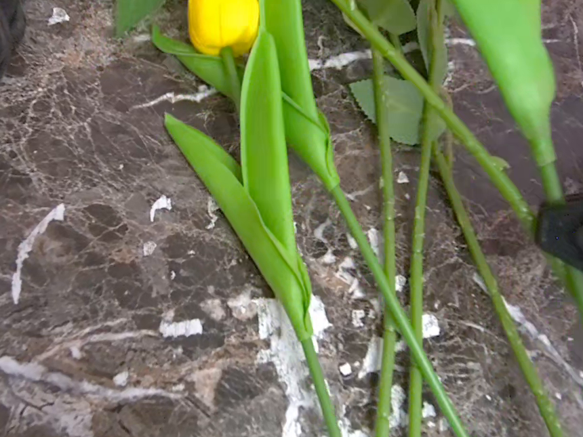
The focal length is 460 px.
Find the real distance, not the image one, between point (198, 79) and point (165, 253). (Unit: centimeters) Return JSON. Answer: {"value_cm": 8.5}
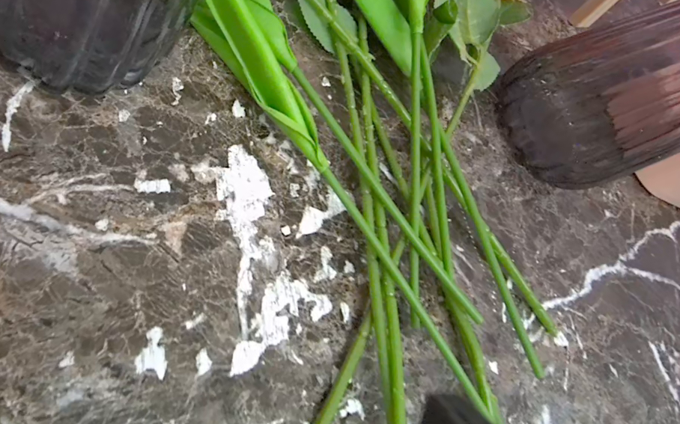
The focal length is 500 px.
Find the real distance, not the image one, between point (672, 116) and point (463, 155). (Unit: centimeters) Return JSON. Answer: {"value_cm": 11.9}
